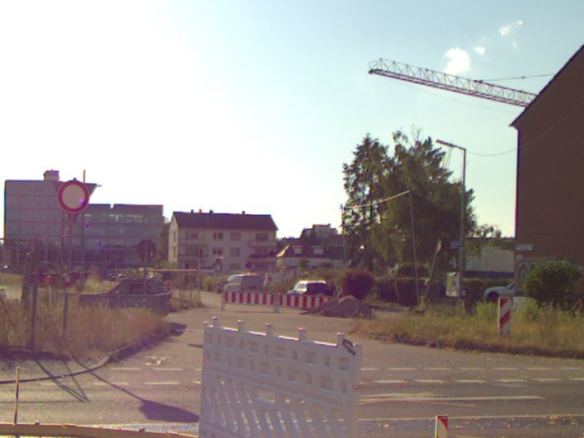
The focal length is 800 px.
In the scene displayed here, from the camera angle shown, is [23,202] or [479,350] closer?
[23,202]

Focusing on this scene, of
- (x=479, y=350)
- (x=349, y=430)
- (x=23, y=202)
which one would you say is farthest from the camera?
(x=479, y=350)

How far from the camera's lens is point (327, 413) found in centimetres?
489

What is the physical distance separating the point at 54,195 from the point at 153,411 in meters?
7.10

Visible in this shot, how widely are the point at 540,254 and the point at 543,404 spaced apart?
34.2 m

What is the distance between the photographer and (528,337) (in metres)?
19.9

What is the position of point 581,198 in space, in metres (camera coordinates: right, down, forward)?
(13.17, -0.80, 41.93)

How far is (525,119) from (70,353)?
35722 millimetres

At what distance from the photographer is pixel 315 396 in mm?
4983

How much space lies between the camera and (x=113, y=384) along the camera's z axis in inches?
407

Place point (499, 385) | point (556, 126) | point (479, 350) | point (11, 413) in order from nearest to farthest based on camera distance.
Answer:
point (11, 413) → point (499, 385) → point (479, 350) → point (556, 126)

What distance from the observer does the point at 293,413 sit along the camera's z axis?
5191 millimetres

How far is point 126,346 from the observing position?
1571cm

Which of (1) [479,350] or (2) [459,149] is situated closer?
(1) [479,350]

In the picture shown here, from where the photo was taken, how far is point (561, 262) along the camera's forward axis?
37.5 meters

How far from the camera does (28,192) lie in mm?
14108

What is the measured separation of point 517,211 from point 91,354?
1369 inches

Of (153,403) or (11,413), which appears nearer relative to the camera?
(11,413)

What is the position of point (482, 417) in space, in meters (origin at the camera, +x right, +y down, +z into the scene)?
(1.96, 2.06, 9.11)

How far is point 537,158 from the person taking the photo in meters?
44.0

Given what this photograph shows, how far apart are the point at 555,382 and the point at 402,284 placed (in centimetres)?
3616

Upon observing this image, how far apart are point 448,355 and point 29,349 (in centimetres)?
857

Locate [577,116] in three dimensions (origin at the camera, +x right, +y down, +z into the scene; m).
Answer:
(13.00, -4.53, 42.31)
